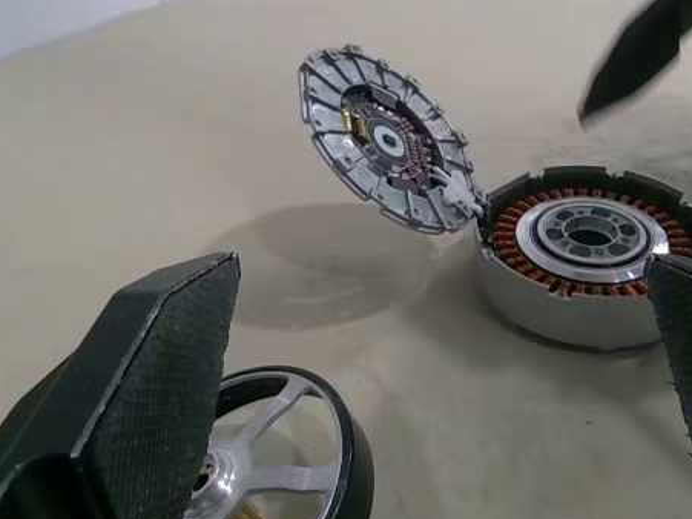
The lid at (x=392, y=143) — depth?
That's 23.0 cm.
